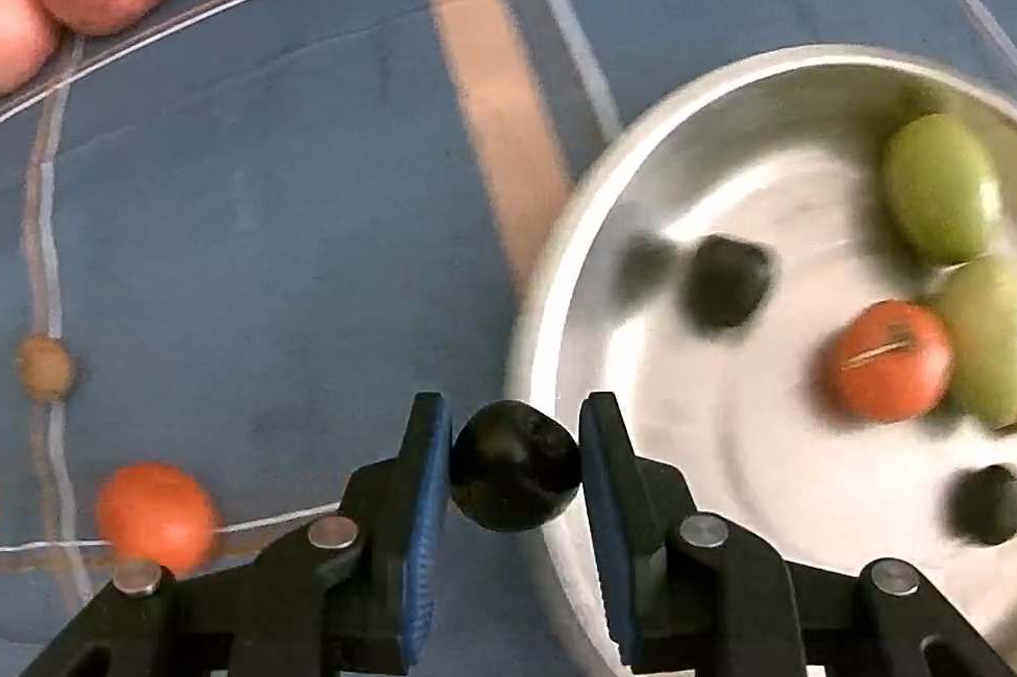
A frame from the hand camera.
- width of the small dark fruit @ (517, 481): 2.4 cm
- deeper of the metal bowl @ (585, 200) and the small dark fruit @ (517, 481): the metal bowl
